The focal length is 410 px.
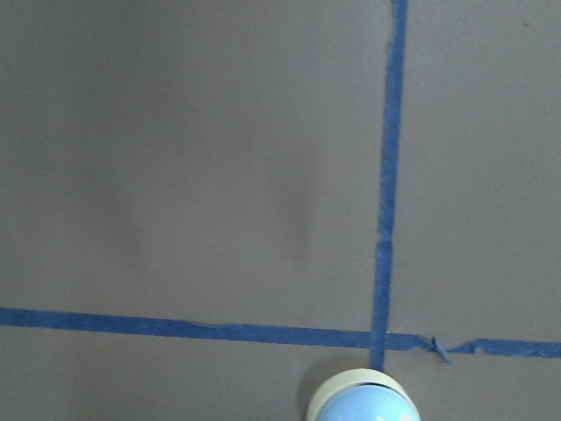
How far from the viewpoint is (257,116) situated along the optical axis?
0.22m

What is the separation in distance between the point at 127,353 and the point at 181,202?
88mm

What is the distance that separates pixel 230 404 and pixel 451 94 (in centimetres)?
20.9

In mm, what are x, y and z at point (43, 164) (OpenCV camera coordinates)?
(-125, -25, 214)

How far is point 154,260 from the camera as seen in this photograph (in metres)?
0.22

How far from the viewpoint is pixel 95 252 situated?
21.7 centimetres

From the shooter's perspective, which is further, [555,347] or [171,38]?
[555,347]

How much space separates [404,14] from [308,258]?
0.14 meters

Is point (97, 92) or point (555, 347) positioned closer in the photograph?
point (97, 92)

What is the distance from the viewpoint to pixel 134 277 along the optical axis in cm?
21.9

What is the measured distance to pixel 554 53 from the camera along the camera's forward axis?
0.22m

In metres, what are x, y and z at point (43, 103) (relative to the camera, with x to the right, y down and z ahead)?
(-0.124, -0.057, 0.212)

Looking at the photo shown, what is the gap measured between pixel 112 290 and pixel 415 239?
0.17 metres

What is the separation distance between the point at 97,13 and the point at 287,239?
154mm

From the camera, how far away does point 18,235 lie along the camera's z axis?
215 mm

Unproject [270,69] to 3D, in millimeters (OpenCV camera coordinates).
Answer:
(-6, -76, 216)

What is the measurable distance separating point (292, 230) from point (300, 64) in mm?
88

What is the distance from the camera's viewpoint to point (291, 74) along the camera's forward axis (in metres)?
0.22

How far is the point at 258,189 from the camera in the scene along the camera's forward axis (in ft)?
0.72

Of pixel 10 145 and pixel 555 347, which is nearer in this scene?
pixel 10 145

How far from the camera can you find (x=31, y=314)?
21.8cm
